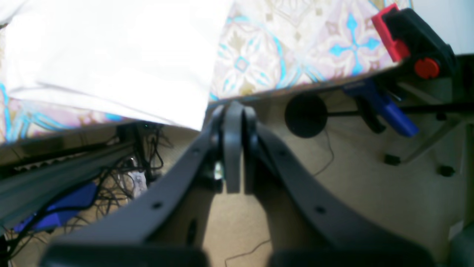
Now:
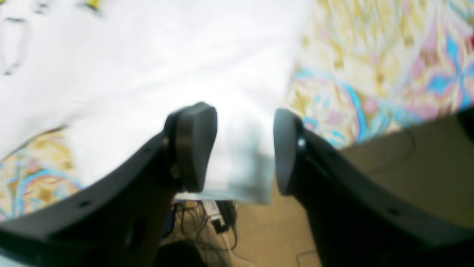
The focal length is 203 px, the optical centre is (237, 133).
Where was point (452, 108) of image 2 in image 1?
[345, 71]
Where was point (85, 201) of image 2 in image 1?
on the gripper
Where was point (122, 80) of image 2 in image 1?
out of view
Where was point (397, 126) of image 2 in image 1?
[306, 77]
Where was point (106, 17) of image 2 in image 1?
out of view
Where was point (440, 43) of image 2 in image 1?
[341, 17]
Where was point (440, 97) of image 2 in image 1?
[336, 61]
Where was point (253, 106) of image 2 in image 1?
[194, 36]
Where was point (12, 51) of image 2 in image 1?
out of view
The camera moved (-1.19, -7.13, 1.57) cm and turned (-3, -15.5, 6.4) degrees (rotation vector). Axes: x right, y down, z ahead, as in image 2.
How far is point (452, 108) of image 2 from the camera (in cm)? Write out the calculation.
Same point in image 1: (345, 71)
Lens distortion: too large to triangulate
Depth ≈ 15.4 cm
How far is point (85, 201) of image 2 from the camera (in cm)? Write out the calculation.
Same point in image 1: it moves with the camera, so can't triangulate
Depth ≈ 5.6 cm
